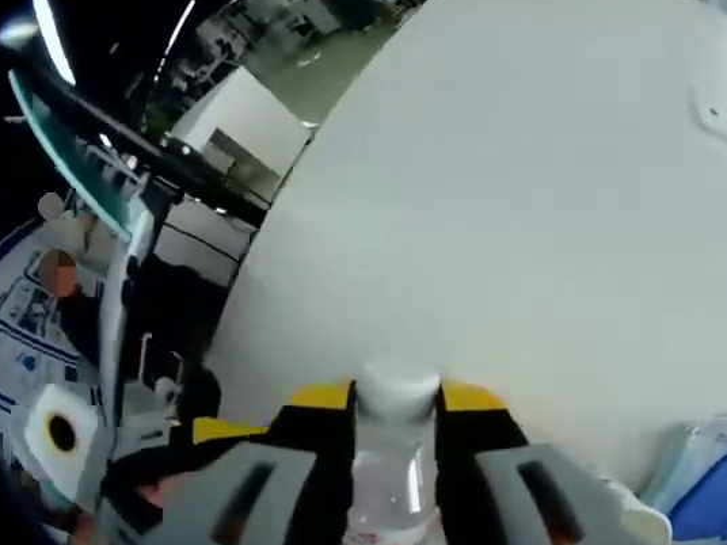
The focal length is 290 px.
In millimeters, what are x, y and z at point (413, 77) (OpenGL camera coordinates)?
(57, 243, -291)

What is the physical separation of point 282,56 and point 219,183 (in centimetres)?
446.2

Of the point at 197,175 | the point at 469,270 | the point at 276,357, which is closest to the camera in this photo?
the point at 469,270

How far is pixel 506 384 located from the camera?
0.482 feet

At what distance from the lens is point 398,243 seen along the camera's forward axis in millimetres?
223

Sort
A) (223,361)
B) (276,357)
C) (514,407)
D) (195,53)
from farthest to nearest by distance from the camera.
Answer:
(195,53), (223,361), (276,357), (514,407)

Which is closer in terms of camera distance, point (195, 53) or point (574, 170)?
point (574, 170)

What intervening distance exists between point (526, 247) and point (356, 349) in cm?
14.4

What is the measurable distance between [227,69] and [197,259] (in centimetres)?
467.6

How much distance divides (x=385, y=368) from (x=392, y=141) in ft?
0.768

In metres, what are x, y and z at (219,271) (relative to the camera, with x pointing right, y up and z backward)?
(-0.872, -0.005, -1.558)

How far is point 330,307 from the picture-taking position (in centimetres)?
24.1

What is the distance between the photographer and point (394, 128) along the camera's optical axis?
0.274m

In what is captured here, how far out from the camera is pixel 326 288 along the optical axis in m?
0.250

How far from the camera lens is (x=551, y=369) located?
0.440 feet

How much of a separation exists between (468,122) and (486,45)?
15.6 centimetres

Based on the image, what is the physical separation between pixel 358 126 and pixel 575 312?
0.974 ft

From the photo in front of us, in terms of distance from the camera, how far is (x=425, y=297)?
0.644 ft

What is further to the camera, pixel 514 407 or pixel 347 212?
pixel 347 212

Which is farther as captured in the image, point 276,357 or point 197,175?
point 197,175

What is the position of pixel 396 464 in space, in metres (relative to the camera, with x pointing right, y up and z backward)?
(0.019, -0.133, -0.164)

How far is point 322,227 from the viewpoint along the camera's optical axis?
27.9 centimetres

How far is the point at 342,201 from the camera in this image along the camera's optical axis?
27.6 cm
